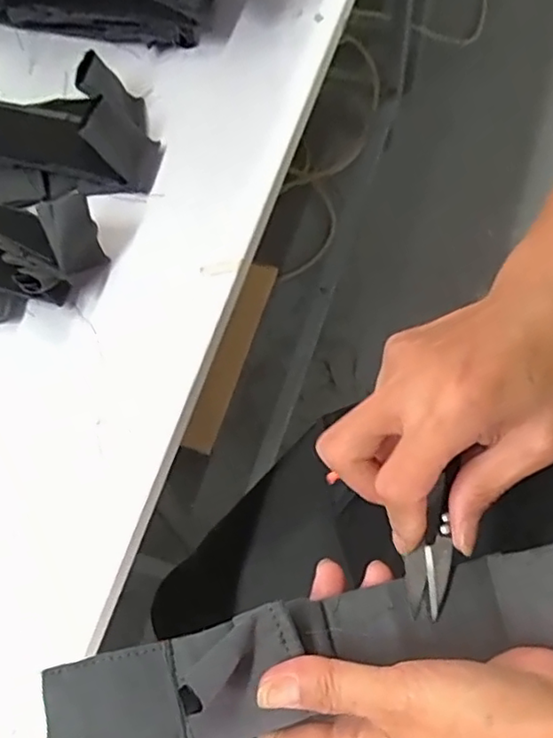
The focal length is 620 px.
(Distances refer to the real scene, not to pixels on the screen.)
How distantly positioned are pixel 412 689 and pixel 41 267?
350 mm

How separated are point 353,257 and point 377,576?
1.29 meters

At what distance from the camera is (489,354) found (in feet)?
0.76

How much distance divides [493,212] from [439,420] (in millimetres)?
1481

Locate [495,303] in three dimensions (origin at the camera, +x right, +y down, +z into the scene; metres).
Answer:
(0.088, -0.021, 0.261)

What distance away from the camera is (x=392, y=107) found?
4.868ft

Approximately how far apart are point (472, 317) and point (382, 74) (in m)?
1.34

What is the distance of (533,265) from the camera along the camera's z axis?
0.891 feet

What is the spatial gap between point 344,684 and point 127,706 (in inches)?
3.56

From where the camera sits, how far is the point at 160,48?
1.848ft

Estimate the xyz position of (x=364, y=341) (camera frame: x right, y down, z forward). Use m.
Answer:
(0.206, -0.036, 1.487)

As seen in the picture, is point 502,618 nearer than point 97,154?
Yes

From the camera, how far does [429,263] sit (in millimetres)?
1559

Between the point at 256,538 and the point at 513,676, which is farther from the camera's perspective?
the point at 256,538

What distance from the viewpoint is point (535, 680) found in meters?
0.19

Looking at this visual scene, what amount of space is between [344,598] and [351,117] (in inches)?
53.43

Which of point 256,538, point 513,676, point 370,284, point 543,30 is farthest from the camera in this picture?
point 543,30

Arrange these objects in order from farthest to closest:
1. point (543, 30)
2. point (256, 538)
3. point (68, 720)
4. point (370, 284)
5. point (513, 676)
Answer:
point (543, 30)
point (370, 284)
point (256, 538)
point (68, 720)
point (513, 676)

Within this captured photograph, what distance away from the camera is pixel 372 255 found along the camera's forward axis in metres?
1.51

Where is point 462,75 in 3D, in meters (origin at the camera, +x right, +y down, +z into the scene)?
(0.421, -0.615, 1.583)

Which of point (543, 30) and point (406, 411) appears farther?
point (543, 30)

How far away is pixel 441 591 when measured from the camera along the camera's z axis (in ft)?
0.80

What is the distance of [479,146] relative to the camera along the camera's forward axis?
61.93 inches
